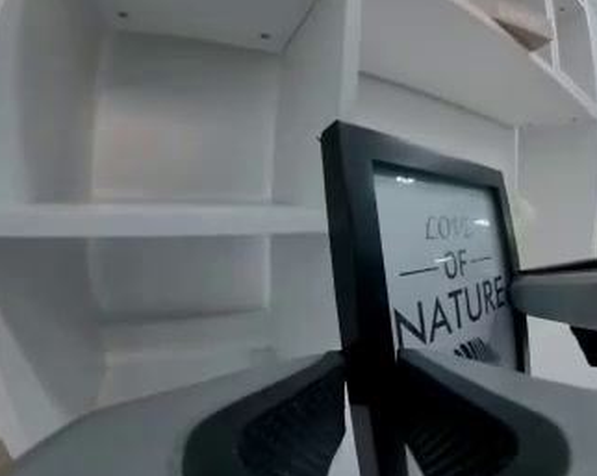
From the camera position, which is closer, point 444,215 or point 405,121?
point 444,215

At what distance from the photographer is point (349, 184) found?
11.0cm

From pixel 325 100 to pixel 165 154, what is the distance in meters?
0.26

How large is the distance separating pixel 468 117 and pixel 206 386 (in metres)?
0.72

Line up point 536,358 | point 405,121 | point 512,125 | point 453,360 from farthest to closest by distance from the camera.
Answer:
point 512,125 > point 405,121 > point 536,358 > point 453,360

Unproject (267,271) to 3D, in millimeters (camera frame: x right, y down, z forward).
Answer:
(-49, 53, 459)

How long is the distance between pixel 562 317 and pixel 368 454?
0.13 meters

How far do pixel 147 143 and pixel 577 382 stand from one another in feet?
2.37

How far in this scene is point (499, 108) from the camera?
50.1 centimetres

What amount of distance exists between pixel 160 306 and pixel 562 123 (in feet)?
3.15

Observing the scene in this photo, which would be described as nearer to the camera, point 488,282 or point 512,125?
point 488,282

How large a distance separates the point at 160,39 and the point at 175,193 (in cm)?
22.5

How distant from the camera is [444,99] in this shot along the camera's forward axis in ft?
1.70

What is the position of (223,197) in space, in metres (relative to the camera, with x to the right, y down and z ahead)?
(-0.112, -0.059, 0.419)

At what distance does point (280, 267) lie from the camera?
1.339 feet

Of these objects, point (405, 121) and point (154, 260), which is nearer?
point (154, 260)

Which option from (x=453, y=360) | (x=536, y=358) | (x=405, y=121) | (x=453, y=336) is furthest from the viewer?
(x=405, y=121)

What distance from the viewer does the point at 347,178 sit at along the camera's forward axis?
11.0cm

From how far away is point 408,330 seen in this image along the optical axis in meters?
0.12

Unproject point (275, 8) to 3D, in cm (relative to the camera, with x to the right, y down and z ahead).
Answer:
(-4.1, -26.4, 27.3)

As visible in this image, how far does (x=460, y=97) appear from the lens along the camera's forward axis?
0.49 meters

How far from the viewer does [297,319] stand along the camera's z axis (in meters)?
0.36

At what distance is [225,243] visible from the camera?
0.44 meters
